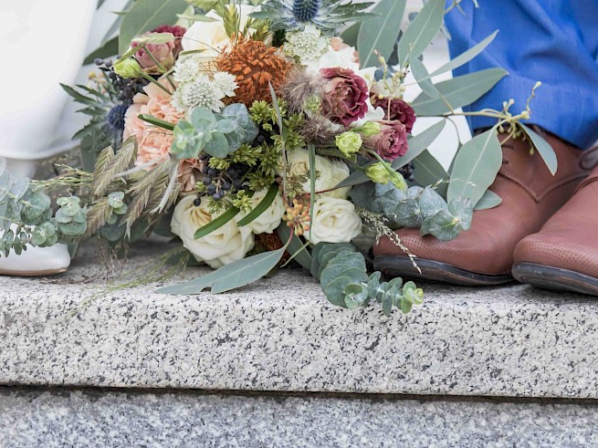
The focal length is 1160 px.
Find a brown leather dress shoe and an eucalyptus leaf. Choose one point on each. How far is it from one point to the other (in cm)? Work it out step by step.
Brown leather dress shoe: pixel (490, 224), depth ≈ 112.8 cm
Eucalyptus leaf: pixel (229, 275), depth ≈ 108.4 cm
Gap across the image ≈ 25.7 cm
Depth gap = 112.8 - 108.4 = 4.4 cm
Straight-line distance = √(gap across the image² + depth gap²) = √(25.7² + 4.4²) = 26.1 cm
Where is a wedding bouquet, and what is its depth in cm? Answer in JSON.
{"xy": [267, 124], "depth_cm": 107.6}
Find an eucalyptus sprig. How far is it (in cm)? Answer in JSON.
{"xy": [15, 213], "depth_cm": 108.0}
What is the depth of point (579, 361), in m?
1.05
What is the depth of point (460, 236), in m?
1.10
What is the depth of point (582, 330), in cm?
105.0
